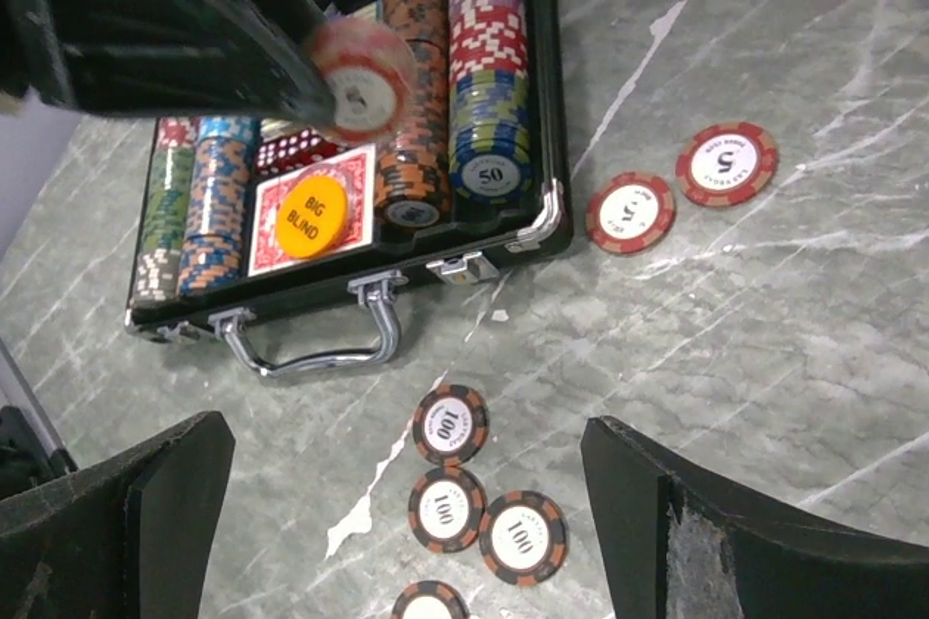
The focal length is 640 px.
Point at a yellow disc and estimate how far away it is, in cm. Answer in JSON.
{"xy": [311, 217], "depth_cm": 35.0}
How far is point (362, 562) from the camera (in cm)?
31.9
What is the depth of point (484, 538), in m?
0.286
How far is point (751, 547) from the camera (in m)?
0.072
